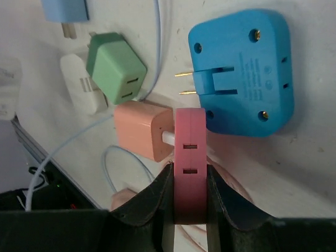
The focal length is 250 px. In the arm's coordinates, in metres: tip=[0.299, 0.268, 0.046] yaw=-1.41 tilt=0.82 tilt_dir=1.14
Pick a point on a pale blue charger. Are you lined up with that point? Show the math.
Pale blue charger: at (62, 2)
Spot straight below the gripper: (226, 149)
Gap right in the image ≈ -0.155 m
Gap up in the image ≈ 0.098 m
Image right, in the arm's axes = (cos(yaw), sin(yaw)) = (cos(-1.41), sin(-1.41)) = (0.160, -0.987)
Image up, in the arm's axes = (-sin(yaw), cos(yaw)) = (0.987, 0.160)
Move = gap right · image right + gap up · image up = -0.155 · (0.160, -0.987) + 0.098 · (0.987, 0.160) = (0.072, 0.169) m
Goal = tip + move = (0.299, 0.268) + (0.072, 0.169) = (0.371, 0.437) m
Distance to move = √(0.072² + 0.169²) = 0.184 m
Lined up (within 0.02 m)? 0.184 ≥ 0.02, so no
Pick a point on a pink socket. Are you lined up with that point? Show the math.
Pink socket: at (191, 144)
Spot straight below the gripper: (226, 149)
Gap right in the image ≈ 0.006 m, ignoring height (the point only appears left of the landing spot because of the viewpoint)
Gap up in the image ≈ 0.022 m
Image right, in the arm's axes = (cos(yaw), sin(yaw)) = (cos(-1.41), sin(-1.41)) = (0.160, -0.987)
Image up, in the arm's axes = (-sin(yaw), cos(yaw)) = (0.987, 0.160)
Move = gap right · image right + gap up · image up = 0.006 · (0.160, -0.987) + 0.022 · (0.987, 0.160) = (0.023, -0.002) m
Goal = tip + move = (0.299, 0.268) + (0.023, -0.002) = (0.322, 0.266) m
Distance to move = √(0.023² + (-0.002)²) = 0.023 m
Lined up (within 0.02 m)? 0.023 ≥ 0.02, so no
